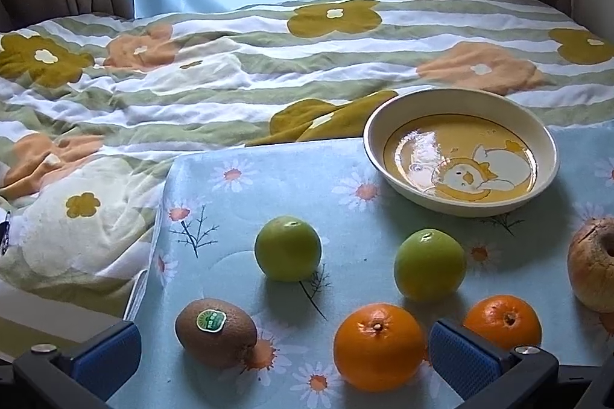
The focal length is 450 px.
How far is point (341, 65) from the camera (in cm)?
100.4
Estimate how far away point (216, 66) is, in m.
1.079
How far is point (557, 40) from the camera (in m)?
0.986
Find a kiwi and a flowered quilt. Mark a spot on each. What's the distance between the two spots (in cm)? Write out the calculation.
Kiwi: pixel (213, 330), depth ≈ 30.8 cm
Flowered quilt: pixel (58, 126), depth ≈ 101.4 cm
Gap across the image ≈ 60.7 cm
Depth gap = 101.4 - 30.8 = 70.6 cm
Distance = sqrt(gap across the image^2 + depth gap^2) = sqrt(60.7^2 + 70.6^2) = 93.1 cm
